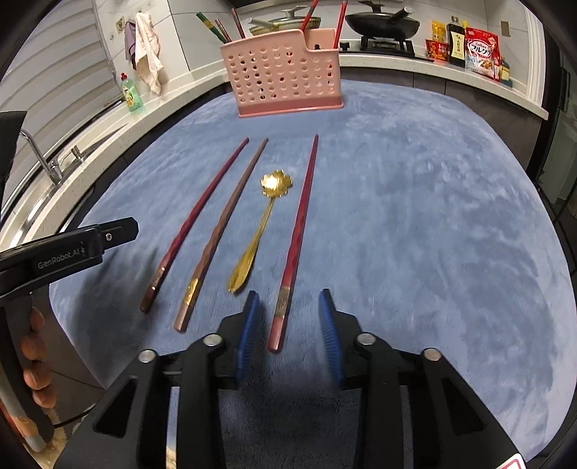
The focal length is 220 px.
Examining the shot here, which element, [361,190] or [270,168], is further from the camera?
[270,168]

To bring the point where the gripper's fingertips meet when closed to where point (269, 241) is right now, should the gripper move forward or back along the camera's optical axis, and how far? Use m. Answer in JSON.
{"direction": "forward", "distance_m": 0.036}

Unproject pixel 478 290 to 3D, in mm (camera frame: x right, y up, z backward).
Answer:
(128, -33, -110)

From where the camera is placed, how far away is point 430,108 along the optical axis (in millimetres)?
297

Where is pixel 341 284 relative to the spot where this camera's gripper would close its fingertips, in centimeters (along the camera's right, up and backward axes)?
(3.1, 1.0, -0.6)

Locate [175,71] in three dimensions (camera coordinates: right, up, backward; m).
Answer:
(-0.471, 0.703, -0.628)

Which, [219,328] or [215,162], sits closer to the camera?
[219,328]

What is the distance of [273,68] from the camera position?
267mm

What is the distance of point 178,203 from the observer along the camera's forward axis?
21.6 centimetres

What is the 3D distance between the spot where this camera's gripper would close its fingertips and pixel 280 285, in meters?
0.014

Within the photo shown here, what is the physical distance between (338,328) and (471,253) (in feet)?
0.418

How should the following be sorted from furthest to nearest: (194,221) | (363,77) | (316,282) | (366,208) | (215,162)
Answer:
(363,77), (215,162), (194,221), (366,208), (316,282)

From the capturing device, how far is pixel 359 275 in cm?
13.7

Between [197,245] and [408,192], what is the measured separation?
0.608 feet

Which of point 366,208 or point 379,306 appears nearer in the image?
point 379,306

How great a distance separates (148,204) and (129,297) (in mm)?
126

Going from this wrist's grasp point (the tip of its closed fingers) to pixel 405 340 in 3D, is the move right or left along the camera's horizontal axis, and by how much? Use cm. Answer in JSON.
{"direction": "right", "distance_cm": 6.4}

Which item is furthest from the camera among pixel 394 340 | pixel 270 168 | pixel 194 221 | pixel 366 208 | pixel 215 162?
pixel 215 162

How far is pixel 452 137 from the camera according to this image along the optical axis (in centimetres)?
22.6

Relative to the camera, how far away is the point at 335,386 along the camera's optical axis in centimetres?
9.8

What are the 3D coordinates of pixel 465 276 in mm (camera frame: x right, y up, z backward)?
(121, -24, -118)

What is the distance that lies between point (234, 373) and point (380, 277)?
0.105m

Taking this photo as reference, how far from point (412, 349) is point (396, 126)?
0.910 ft

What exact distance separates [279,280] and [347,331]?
0.222 feet

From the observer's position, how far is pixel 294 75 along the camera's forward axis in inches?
10.84

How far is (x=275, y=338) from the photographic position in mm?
117

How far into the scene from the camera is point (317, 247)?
155 mm
